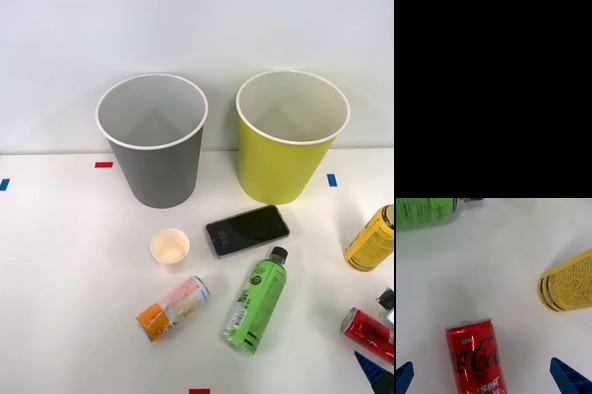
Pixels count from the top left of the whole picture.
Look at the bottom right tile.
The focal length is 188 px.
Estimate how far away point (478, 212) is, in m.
0.254
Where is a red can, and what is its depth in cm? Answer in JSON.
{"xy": [479, 375], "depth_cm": 17.7}
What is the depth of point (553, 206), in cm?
29.4
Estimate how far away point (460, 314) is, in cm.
23.0
